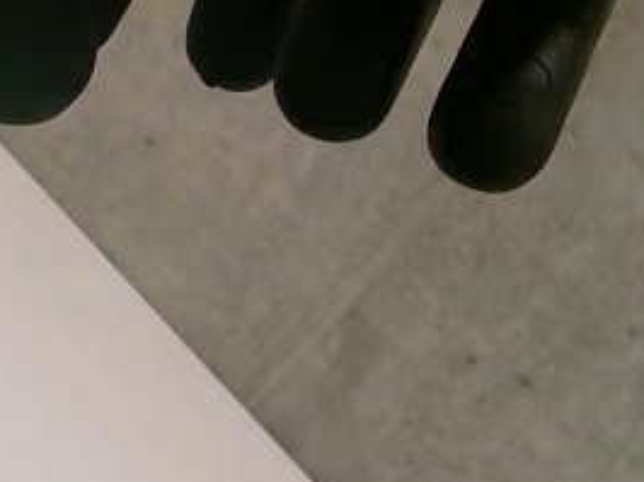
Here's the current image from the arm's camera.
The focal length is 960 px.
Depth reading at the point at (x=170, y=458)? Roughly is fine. 25 in
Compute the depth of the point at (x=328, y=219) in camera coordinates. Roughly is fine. 29 in
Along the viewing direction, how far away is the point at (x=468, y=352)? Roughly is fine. 28 in
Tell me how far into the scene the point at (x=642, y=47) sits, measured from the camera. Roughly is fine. 26 in
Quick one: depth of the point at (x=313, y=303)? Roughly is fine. 29 in
